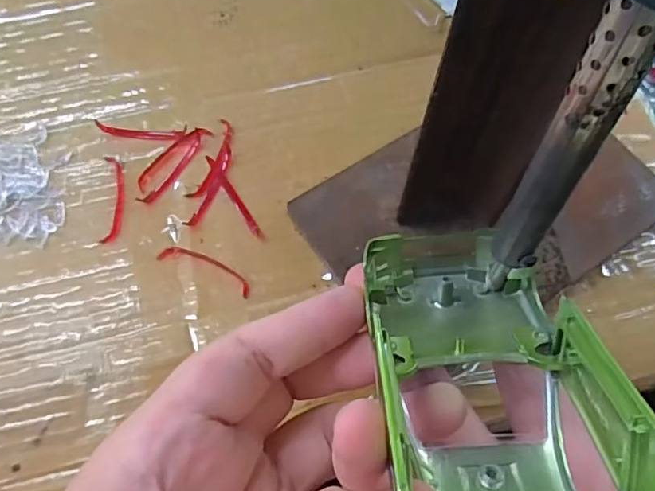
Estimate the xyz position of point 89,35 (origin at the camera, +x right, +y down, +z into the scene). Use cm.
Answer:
(-13.3, -11.7, 29.0)

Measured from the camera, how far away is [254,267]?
0.242 m

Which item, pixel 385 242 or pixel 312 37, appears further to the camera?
pixel 312 37

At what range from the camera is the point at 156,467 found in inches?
4.85

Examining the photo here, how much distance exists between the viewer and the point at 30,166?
25.4 centimetres

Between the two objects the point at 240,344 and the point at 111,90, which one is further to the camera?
the point at 111,90

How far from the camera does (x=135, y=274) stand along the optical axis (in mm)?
238

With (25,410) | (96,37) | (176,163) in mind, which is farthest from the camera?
(96,37)

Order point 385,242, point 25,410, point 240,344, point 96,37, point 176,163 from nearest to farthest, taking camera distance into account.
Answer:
1. point 240,344
2. point 385,242
3. point 25,410
4. point 176,163
5. point 96,37

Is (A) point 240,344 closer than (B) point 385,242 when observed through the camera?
Yes

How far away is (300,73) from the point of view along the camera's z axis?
0.282 metres

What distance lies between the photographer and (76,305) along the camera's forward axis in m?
0.233

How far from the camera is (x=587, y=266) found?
0.234 meters

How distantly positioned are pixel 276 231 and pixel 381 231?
48mm

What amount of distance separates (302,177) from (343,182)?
23mm

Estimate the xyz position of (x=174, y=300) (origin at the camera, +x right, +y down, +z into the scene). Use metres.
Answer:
(-0.068, 0.024, 0.236)

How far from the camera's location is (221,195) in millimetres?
252

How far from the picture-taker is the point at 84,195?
251 mm

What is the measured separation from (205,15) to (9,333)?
0.195 m

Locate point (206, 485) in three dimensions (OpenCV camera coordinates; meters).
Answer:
(-0.029, 0.058, 0.131)

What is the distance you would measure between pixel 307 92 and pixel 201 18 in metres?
0.080

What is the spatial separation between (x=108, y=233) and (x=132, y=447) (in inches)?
5.51

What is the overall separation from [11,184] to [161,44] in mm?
108
